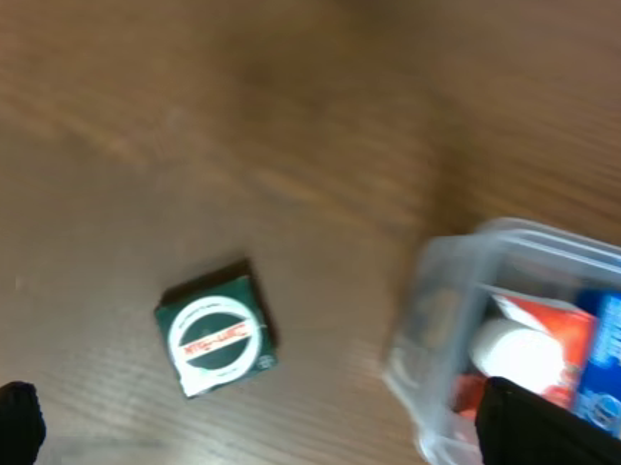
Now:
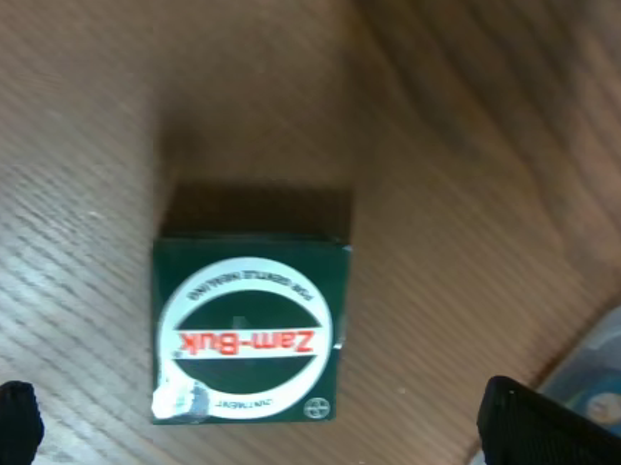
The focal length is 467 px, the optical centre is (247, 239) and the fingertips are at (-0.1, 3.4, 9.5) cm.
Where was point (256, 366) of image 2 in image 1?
[225, 351]
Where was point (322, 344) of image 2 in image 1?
[252, 327]
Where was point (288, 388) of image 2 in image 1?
[245, 356]
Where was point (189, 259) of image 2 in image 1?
[172, 311]
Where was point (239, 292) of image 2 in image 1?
[200, 318]
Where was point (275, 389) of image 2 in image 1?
[239, 359]
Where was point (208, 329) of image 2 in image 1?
[194, 341]
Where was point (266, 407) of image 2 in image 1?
[239, 369]
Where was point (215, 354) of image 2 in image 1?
[202, 351]
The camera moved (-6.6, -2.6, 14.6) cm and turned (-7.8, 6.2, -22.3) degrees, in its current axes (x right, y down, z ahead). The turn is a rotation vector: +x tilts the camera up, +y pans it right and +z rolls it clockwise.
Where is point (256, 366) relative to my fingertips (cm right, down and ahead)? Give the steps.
Match in image 1: (225, 351)
Lens distortion: small
With the camera's turn undone = (225, 351) rotated by (7.8, -6.2, 22.3) degrees = (147, 262)
Parallax in x = 147 - 256 = -109 px
Pixels from centre = 147 - 247 = -100 px
Depth = (focal length × move right - pixels from centre × move ahead) / parallax = (467 × (-6.6) - (-100) × 14.6) / (-109) = (-3082.2 - (-1460)) / (-109) = -1622.2 / (-109) = 14.9 cm
Right of the camera = (x - centre x) × depth / focal length = (256 - 247) × 14.9 / 467 = 0.3 cm
Down from the camera = (y - centre y) × depth / focal length = (366 - 239) × 14.9 / 467 = 4.1 cm
Offset = (right, down, depth) - fingertips = (0.3, 4.1, 14.9) - (-0.1, 3.4, 9.5) = (0.4, 0.7, 5.4) cm
Would the fingertips close on that exact spot? no
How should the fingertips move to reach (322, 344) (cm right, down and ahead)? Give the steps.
Match in image 1: (252, 327)
Lens distortion: small
With the camera's turn undone = (252, 327) rotated by (7.8, -6.2, 22.3) degrees = (181, 250)
Parallax in x = 181 - 322 = -141 px
Pixels from centre = 181 - 247 = -66 px
Depth = (focal length × move right - pixels from centre × move ahead) / parallax = (467 × (-6.6) - (-66) × 14.6) / (-141) = (-3082.2 - (-963.6)) / (-141) = -2118.6 / (-141) = 15.0 cm
Right of the camera = (x - centre x) × depth / focal length = (322 - 247) × 15.0 / 467 = 2.4 cm
Down from the camera = (y - centre y) × depth / focal length = (344 - 239) × 15.0 / 467 = 3.4 cm
Offset = (right, down, depth) - fingertips = (2.4, 3.4, 15.0) - (-0.1, 3.4, 9.5) = (2.5, 0.0, 5.5) cm
Would the fingertips close on that exact spot? no
